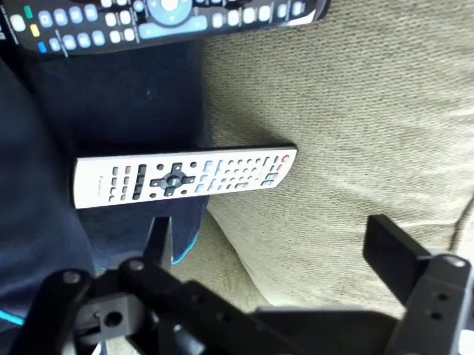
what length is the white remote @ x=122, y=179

~0.180 m

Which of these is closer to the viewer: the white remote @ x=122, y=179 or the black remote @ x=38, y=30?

the black remote

